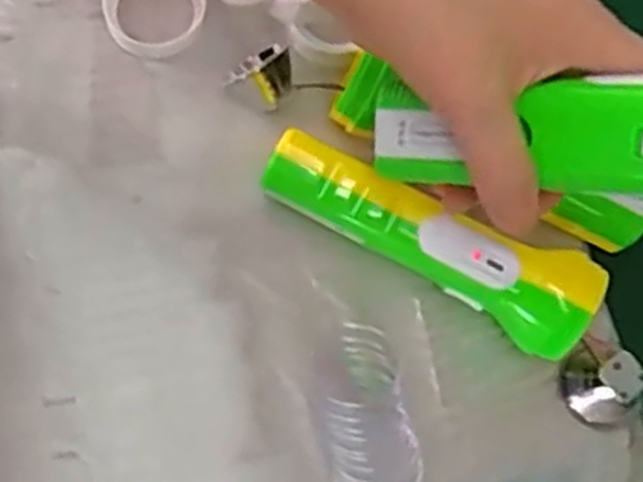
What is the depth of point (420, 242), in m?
0.397
